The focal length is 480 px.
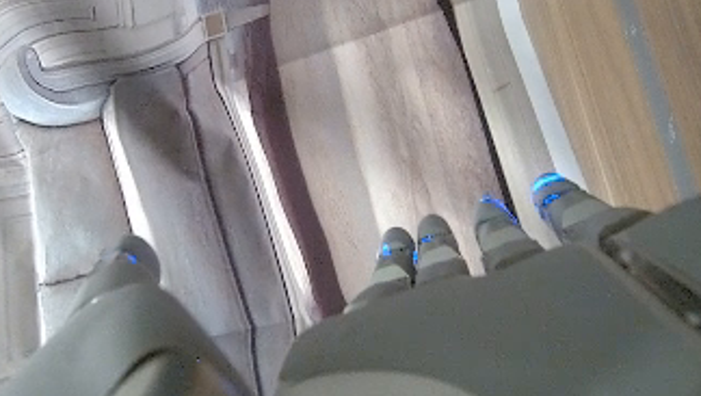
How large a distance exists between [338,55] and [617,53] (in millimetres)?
242

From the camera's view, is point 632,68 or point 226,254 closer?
point 632,68

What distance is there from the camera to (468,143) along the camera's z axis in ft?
1.373

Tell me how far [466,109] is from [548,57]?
73mm

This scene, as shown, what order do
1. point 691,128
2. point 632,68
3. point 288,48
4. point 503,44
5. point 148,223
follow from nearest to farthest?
point 691,128 < point 632,68 < point 503,44 < point 288,48 < point 148,223

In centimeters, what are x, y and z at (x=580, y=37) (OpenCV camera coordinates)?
(14.9, -9.7, 32.1)

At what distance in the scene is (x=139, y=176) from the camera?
1.631ft

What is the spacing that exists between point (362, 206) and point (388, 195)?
0.026 meters

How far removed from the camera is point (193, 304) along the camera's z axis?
52.1 cm

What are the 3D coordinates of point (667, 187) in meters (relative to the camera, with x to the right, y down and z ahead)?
(0.164, -0.006, 0.267)

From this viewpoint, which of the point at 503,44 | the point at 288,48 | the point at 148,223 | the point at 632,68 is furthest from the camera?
the point at 148,223

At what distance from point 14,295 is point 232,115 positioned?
0.352 metres

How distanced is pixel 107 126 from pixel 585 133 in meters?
0.449

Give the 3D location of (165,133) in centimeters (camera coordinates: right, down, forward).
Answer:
(-19.9, -6.4, 49.5)

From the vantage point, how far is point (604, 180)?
34.6 cm

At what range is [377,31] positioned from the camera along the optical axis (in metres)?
0.449

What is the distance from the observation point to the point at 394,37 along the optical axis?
44.5 cm

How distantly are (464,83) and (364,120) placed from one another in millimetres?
92

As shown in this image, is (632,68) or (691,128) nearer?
(691,128)

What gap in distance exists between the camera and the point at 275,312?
50.9 centimetres

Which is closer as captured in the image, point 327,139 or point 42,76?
point 327,139

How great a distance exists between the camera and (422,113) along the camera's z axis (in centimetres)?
43.0

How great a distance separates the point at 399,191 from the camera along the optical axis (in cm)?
42.9
